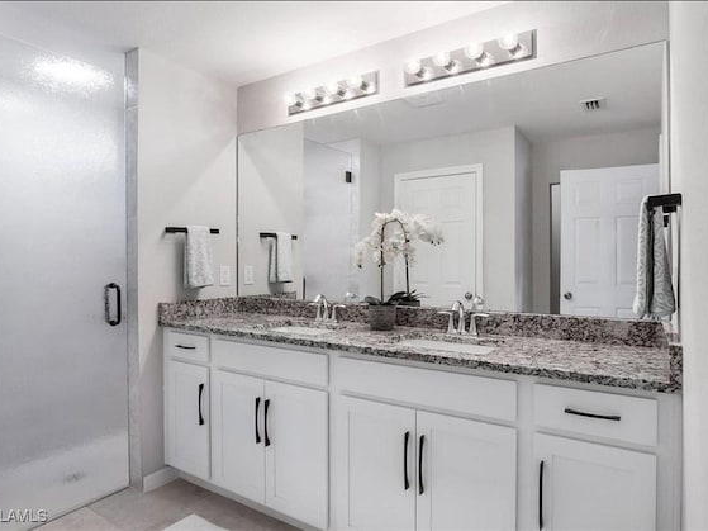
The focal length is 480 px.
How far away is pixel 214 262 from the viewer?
9.43 ft

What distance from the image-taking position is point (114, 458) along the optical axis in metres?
2.52

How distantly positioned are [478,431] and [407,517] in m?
0.44

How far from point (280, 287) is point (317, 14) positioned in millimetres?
1517

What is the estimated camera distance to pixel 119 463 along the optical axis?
2533mm

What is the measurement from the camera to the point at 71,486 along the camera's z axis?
7.75 feet

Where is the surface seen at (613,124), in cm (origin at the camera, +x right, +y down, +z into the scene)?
(102, -55, 186)

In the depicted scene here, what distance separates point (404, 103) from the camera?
7.75ft

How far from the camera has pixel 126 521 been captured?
2.24 m

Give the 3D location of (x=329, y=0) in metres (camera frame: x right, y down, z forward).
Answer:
(-0.10, -1.10, 2.00)

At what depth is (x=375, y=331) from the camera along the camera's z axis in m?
2.24

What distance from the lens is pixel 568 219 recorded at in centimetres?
197

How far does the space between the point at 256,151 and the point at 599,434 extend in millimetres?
2417

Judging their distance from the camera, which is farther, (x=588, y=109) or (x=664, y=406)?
(x=588, y=109)

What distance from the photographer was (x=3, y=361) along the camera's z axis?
82.9 inches

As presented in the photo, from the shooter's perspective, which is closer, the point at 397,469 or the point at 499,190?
the point at 397,469

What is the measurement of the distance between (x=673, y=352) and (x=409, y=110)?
5.21ft

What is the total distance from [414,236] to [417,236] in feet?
0.04

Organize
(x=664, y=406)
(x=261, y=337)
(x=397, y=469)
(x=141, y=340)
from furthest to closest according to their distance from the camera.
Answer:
(x=141, y=340), (x=261, y=337), (x=397, y=469), (x=664, y=406)

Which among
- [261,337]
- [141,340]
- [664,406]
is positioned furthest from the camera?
[141,340]

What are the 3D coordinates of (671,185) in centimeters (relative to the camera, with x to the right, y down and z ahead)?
(112, -28, 166)

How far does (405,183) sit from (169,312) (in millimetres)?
1429

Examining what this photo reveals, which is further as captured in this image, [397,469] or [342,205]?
[342,205]
